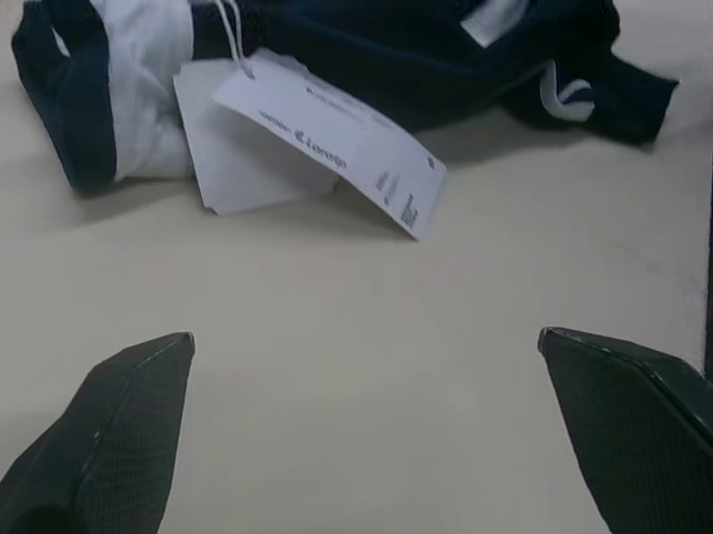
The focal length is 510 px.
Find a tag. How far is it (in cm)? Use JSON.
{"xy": [329, 125], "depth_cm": 23.4}
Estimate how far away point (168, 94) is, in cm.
22.6
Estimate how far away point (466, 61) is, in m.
0.26
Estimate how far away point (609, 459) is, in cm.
8.0
